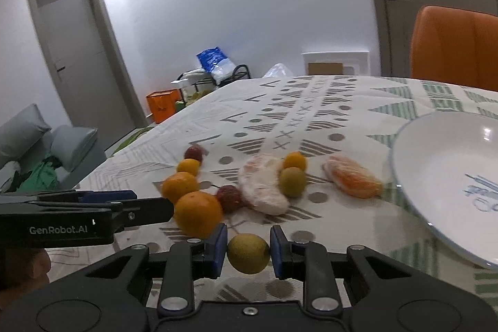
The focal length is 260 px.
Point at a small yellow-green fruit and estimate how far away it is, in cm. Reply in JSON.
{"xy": [248, 253], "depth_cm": 11.6}
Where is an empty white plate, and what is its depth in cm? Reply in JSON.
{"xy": [449, 189], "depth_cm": 17.6}
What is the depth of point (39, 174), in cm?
129.3
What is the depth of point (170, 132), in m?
0.426
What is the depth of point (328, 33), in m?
1.452
